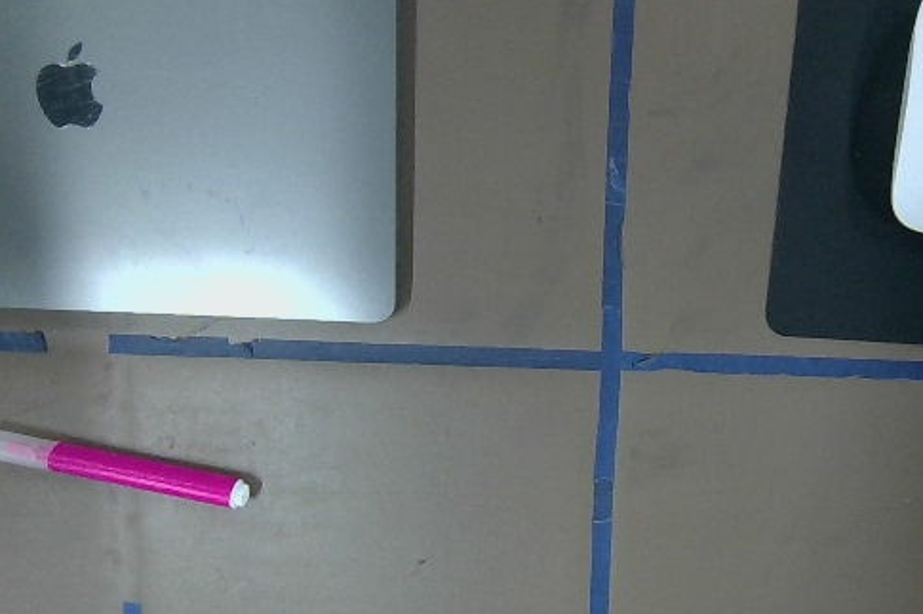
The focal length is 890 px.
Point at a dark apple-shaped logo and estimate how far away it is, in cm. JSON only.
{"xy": [65, 84], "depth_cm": 41.0}
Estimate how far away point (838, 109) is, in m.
0.420
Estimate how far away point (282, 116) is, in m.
0.415
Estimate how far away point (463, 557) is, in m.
0.462
